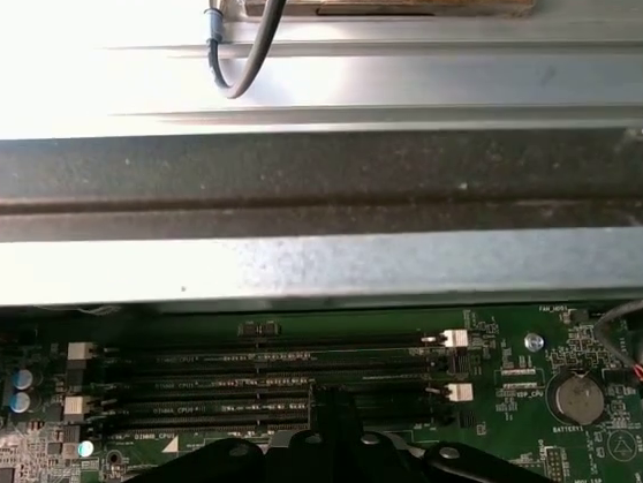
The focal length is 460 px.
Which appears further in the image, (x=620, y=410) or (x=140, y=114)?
(x=140, y=114)

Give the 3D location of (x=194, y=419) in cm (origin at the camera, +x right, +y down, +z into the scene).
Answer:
(-5.3, 7.4, 18.7)

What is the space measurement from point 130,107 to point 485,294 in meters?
0.204

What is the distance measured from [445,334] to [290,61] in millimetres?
167

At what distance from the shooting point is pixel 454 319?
0.202 meters

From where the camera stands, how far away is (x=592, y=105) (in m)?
0.256

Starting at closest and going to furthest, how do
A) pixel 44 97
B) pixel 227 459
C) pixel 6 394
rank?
pixel 227 459 → pixel 6 394 → pixel 44 97

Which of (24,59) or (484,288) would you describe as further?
(24,59)

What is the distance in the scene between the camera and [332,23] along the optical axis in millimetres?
259

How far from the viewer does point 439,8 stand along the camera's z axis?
25.9cm

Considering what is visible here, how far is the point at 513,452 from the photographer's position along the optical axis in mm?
191

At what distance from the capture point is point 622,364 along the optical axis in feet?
0.661

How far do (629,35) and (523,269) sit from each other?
16.6 cm

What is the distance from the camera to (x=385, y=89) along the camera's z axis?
0.253 meters

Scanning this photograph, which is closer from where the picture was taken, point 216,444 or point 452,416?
point 216,444

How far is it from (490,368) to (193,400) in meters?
0.128

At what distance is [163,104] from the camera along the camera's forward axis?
0.806 feet

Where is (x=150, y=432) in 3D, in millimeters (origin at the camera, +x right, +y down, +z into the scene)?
(-71, 80, 185)

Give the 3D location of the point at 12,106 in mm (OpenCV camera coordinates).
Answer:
(-166, -73, 240)

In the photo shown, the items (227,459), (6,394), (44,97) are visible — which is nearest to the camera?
(227,459)

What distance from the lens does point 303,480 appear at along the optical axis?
92mm

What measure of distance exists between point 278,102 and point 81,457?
7.60 inches

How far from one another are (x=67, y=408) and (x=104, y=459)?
3.0 cm
